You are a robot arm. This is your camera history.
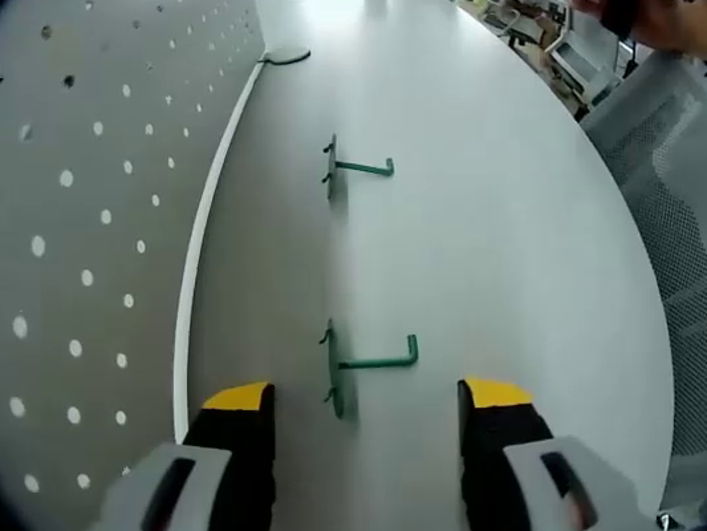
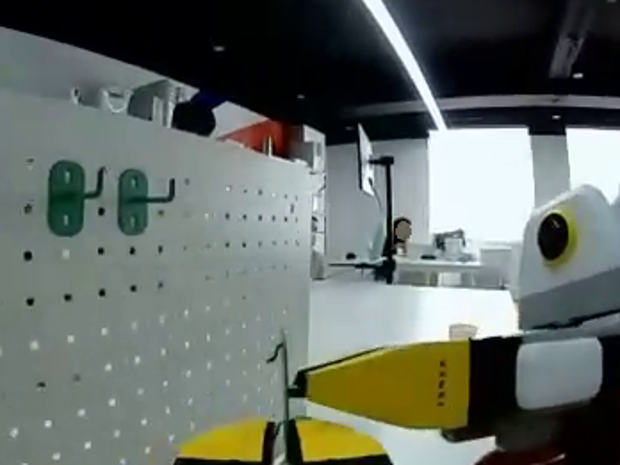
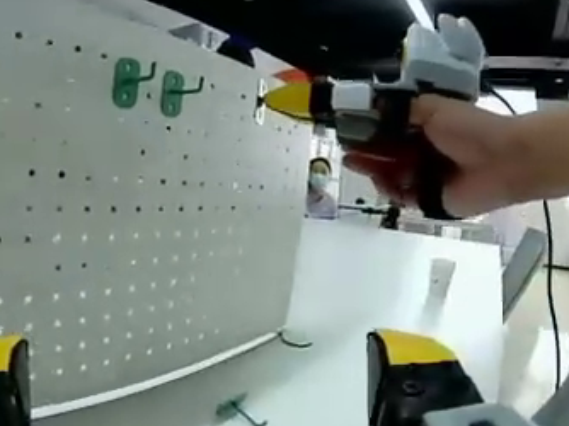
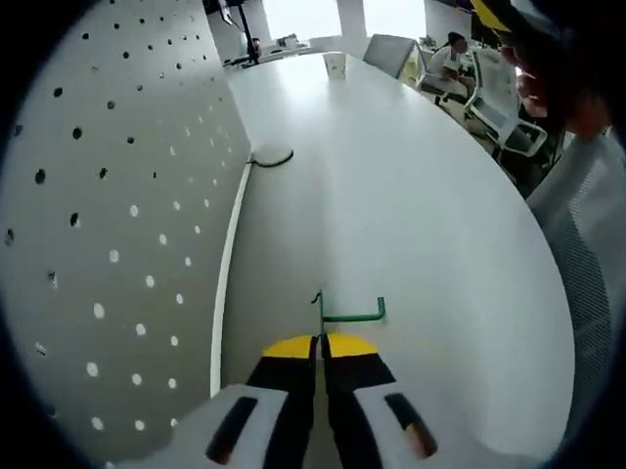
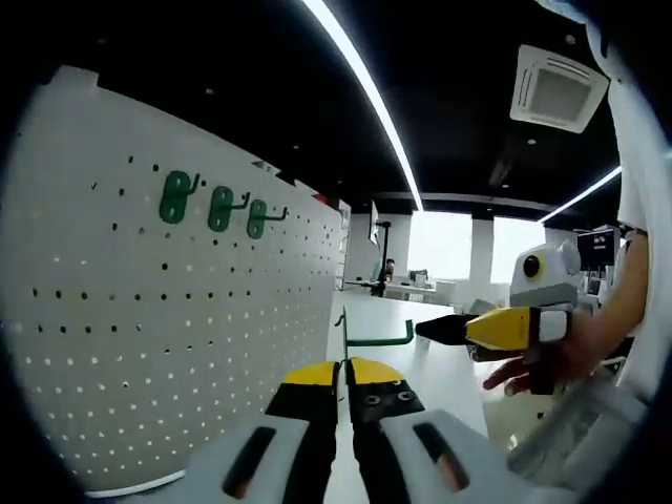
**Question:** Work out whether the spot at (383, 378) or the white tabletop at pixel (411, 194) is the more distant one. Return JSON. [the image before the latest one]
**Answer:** {"estimate": "white tabletop at pixel (411, 194)"}

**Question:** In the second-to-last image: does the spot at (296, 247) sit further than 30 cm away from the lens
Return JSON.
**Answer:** {"estimate": false}

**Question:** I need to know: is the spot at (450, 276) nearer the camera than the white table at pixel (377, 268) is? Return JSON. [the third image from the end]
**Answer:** {"estimate": true}

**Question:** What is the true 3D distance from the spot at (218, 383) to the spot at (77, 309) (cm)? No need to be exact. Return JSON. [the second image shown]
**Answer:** {"estimate_cm": 16}

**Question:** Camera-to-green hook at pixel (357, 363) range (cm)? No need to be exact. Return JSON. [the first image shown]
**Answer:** {"estimate_cm": 13}

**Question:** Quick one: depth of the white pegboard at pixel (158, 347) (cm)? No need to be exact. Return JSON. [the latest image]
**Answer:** {"estimate_cm": 13}

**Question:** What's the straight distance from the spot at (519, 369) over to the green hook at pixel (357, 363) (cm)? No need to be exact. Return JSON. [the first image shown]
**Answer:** {"estimate_cm": 8}

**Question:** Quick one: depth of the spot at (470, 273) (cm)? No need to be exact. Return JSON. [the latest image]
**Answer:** {"estimate_cm": 474}

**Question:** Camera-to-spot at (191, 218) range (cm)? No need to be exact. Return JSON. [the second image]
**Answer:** {"estimate_cm": 28}

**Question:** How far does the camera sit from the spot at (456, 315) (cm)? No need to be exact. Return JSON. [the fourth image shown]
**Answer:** {"estimate_cm": 12}

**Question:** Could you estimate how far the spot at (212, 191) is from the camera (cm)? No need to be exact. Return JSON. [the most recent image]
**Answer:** {"estimate_cm": 18}

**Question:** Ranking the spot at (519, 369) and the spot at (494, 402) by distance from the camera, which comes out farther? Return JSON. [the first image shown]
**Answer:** {"estimate": "spot at (519, 369)"}

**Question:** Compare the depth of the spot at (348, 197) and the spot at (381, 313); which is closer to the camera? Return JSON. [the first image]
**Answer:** {"estimate": "spot at (381, 313)"}

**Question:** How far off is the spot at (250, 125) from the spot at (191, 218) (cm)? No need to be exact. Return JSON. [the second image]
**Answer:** {"estimate_cm": 449}

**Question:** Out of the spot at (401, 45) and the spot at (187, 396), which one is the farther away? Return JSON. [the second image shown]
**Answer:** {"estimate": "spot at (401, 45)"}

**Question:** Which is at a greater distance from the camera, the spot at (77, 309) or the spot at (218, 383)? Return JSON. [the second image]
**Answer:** {"estimate": "spot at (218, 383)"}

